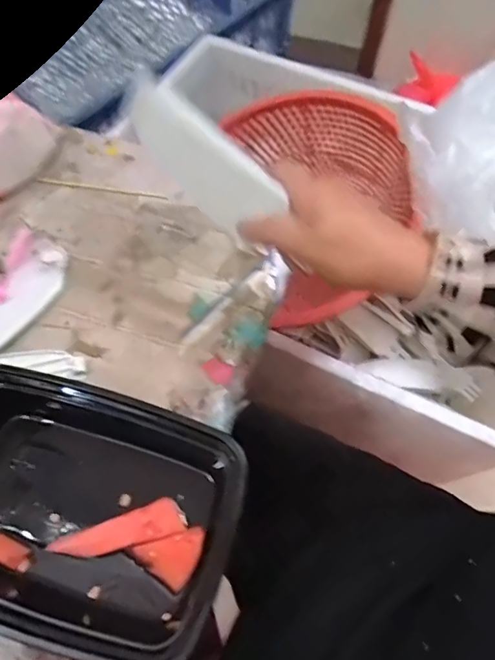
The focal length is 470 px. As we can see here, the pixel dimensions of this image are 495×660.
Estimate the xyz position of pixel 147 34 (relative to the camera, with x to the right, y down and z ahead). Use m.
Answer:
(-0.320, -0.946, 1.503)

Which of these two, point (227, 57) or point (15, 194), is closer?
point (15, 194)

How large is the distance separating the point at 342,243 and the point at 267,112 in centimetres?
55.8

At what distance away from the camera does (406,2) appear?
152.4 cm

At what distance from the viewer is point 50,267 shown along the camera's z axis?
0.438m

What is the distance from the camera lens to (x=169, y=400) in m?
0.380

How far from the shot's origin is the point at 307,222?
30.9cm

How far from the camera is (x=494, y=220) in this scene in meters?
0.573

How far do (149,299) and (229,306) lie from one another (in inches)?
2.86

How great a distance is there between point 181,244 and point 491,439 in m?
0.467

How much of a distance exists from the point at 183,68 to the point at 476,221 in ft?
2.824

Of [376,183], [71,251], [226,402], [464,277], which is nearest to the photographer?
[464,277]

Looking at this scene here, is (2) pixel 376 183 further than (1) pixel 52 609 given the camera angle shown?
Yes

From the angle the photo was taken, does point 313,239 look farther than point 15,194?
No

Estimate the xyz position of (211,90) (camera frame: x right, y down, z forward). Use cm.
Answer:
(-8.6, -57.4, 112.2)

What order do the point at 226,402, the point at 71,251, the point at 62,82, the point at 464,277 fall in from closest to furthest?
the point at 464,277
the point at 226,402
the point at 71,251
the point at 62,82

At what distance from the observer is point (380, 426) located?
720 millimetres

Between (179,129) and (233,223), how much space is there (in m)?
0.075

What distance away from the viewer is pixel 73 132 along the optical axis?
53.8 cm

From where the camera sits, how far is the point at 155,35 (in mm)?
1493

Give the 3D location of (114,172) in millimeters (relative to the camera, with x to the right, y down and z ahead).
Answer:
(-144, -170, 506)

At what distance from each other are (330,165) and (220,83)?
46.8 centimetres

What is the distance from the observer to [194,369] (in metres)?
0.393
